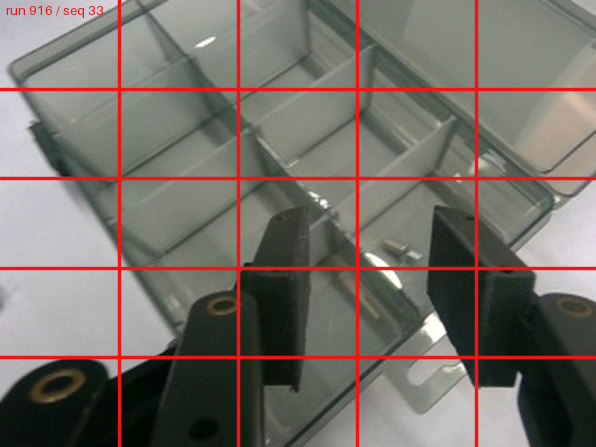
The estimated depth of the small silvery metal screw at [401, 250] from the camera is 6.9 inches.
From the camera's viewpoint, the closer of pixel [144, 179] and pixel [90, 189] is pixel [90, 189].
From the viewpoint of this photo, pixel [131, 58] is 9.3 inches away.
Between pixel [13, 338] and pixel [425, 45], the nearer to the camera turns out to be pixel [13, 338].
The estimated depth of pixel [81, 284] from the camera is 7.4 inches.
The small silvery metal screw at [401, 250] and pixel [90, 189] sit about 5.2 inches from each other.
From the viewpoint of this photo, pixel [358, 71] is 6.9 inches away.
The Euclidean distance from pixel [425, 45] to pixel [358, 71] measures 2.7 inches.
